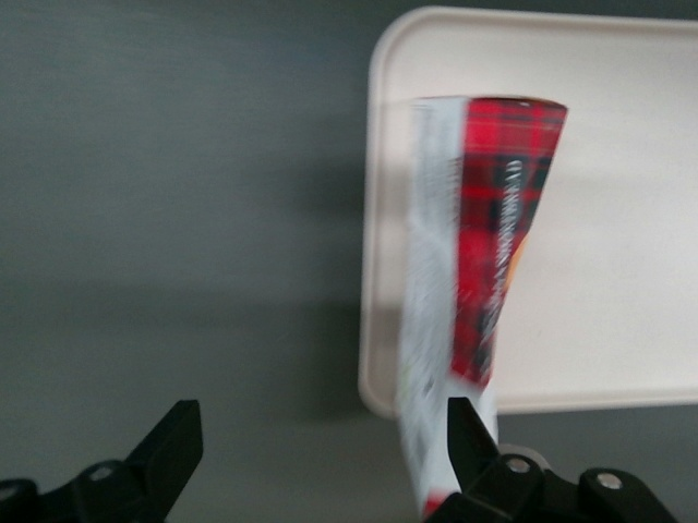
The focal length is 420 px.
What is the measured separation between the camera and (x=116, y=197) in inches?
9.87

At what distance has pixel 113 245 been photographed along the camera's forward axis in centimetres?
26.0

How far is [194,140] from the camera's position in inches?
9.60

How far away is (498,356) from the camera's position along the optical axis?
0.31 m

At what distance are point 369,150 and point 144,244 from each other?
5.91 inches

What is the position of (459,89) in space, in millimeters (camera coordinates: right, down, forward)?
(63, -104, 247)

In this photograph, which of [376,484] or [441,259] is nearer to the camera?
[441,259]

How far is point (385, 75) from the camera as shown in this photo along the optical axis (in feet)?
0.79

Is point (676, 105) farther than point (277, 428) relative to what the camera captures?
No

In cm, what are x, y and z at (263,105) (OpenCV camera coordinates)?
(-5.1, -9.3, 24.1)

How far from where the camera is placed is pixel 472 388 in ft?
0.61

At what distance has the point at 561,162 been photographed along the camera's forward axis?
26.8 cm

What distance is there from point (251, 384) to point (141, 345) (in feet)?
0.26

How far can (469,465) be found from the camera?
4.65 inches

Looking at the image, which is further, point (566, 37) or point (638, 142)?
point (638, 142)

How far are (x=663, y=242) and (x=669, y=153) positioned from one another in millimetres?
62

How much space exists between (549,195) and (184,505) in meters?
0.36

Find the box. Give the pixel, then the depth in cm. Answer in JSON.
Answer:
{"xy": [480, 262], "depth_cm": 16.3}
